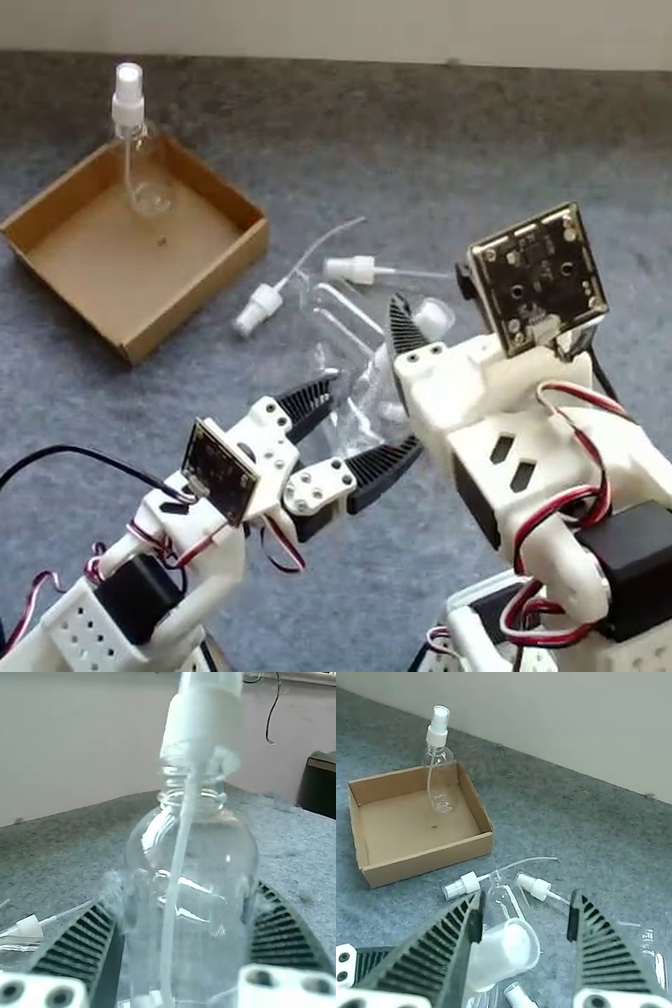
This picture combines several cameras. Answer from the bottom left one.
distance camera to the spot at <197, 892>:
0.102m
depth to the spot at <101, 874>:
0.389m
lens-to-spot at <29, 693> distance:
0.430m
the spot at <265, 896> z distance from camera:
0.113m
the spot at <29, 693>–the spot at <251, 829> distance:
0.402m
measured depth of the spot at <251, 829>:
0.552m
the spot at <42, 778> camera depth:
0.487m
